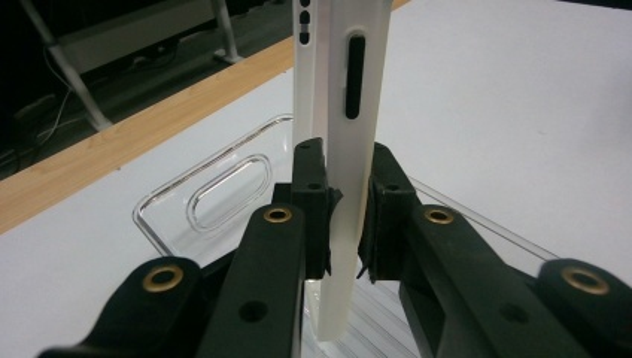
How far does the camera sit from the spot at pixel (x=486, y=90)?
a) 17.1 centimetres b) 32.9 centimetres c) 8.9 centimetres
b)
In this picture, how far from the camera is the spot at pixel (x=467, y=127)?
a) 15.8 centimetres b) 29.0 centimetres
b)
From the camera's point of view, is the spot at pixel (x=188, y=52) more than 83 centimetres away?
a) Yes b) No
a)
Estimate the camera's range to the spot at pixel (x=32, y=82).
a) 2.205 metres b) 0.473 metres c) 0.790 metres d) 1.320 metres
d)
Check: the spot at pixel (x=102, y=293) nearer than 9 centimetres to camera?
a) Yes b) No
b)
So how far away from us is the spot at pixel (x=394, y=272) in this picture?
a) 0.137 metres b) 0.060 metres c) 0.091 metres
c)
